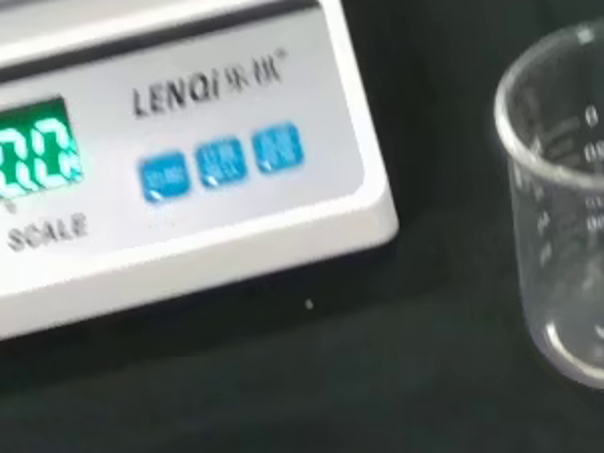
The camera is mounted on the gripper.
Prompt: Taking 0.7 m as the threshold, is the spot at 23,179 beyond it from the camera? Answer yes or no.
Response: no

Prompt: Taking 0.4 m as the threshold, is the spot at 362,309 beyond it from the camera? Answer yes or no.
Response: no

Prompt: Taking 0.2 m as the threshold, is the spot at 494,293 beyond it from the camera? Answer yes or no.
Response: yes

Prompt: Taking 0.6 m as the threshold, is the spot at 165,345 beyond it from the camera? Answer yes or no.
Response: no

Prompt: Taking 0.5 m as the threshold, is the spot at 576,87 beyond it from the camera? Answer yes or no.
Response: no

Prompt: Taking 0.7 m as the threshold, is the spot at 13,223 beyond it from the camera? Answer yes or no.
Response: no

